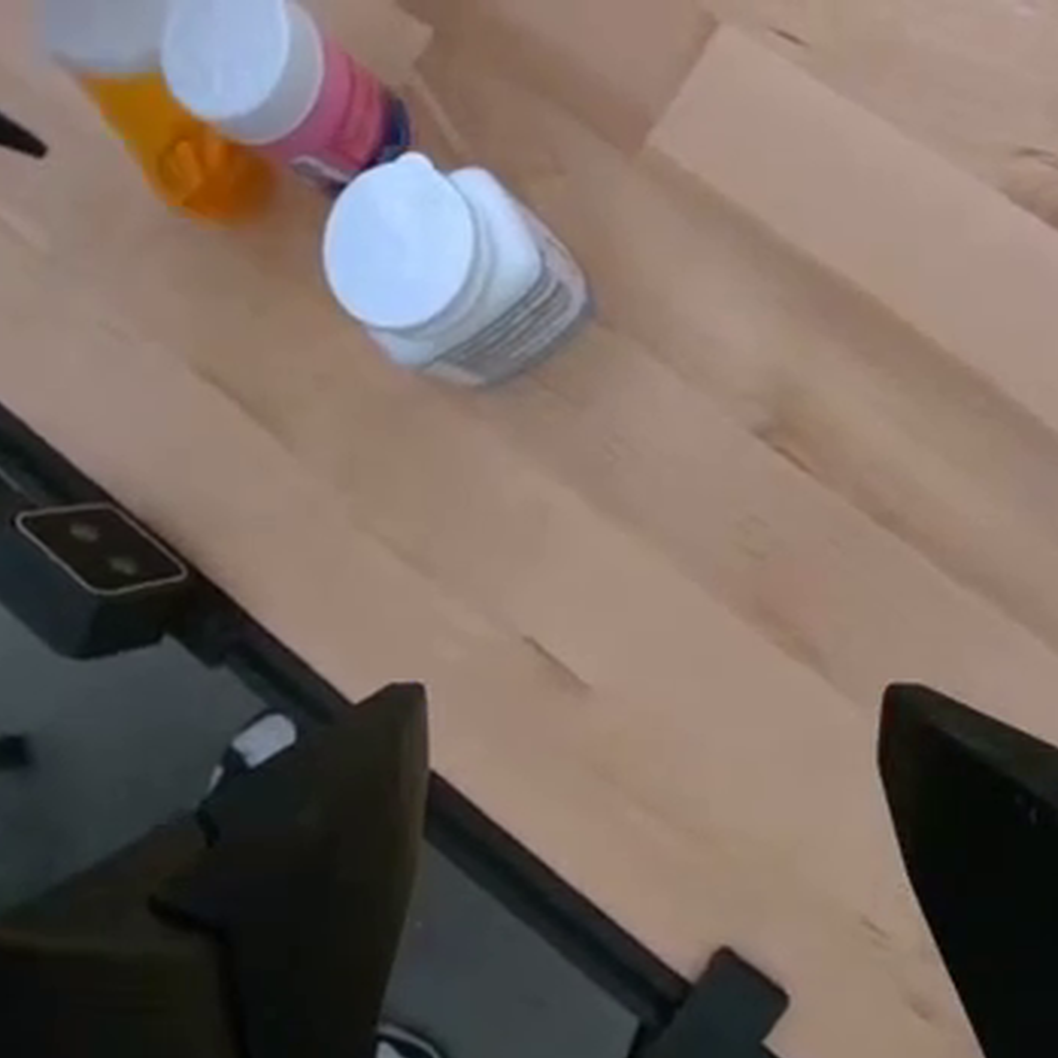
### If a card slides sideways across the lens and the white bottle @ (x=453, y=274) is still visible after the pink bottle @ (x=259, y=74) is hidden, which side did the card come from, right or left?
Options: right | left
left

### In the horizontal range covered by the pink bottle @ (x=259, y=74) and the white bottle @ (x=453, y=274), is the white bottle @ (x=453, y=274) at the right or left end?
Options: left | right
right

